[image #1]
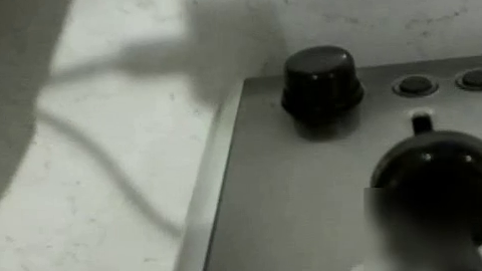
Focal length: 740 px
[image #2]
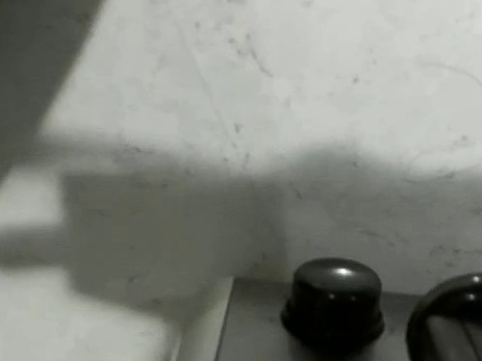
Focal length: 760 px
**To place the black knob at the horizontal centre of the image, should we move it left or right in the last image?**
left

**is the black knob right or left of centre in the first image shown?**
right

